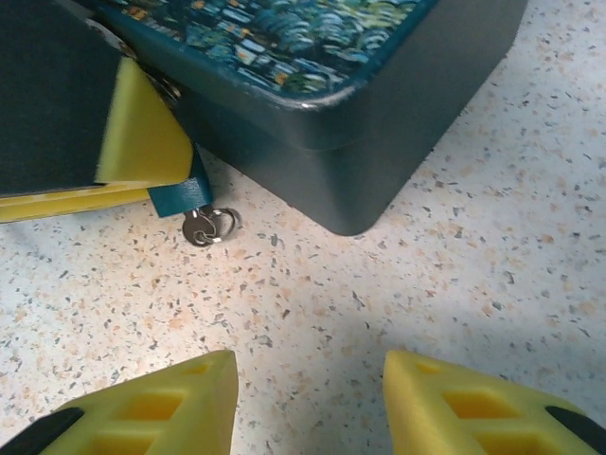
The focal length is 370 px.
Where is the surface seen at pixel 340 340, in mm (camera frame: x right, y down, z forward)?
(12, 37, 127)

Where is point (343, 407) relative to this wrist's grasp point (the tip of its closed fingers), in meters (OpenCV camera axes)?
(0.011, 0.022, 0.026)

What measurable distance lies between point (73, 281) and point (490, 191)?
175mm

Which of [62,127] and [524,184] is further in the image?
[524,184]

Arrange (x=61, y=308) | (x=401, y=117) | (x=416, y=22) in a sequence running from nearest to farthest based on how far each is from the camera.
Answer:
(x=416, y=22), (x=401, y=117), (x=61, y=308)

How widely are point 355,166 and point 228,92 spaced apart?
0.036m

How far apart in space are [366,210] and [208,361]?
0.228ft

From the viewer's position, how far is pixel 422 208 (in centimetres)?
13.9

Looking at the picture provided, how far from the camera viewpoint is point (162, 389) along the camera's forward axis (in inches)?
2.82

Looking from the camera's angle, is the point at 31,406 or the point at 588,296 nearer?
the point at 588,296

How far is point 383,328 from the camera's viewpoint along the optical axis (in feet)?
0.412

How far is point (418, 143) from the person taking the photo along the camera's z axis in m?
0.127

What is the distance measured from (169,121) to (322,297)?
3.05 inches

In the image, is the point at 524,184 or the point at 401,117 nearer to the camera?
the point at 401,117

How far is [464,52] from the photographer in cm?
11.2

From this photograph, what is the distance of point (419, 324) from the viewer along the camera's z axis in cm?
12.3

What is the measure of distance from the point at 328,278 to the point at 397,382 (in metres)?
0.058

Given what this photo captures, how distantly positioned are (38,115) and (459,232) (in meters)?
0.129

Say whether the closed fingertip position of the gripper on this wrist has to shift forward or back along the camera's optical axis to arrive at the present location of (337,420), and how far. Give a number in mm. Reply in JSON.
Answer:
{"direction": "forward", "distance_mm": 24}

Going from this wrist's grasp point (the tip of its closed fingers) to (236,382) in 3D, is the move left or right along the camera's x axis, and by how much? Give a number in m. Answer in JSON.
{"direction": "left", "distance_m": 0.019}

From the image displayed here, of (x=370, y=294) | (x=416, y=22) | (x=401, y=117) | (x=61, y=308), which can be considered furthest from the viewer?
(x=61, y=308)

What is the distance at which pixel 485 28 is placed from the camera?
116 mm

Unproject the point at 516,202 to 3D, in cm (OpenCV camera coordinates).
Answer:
(7.7, -1.0, 13.3)

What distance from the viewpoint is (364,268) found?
135 mm

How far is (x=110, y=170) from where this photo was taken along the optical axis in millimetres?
94

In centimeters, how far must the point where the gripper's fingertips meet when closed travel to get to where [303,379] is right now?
3.5

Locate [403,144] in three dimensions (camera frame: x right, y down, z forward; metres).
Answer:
(0.031, -0.027, 0.114)
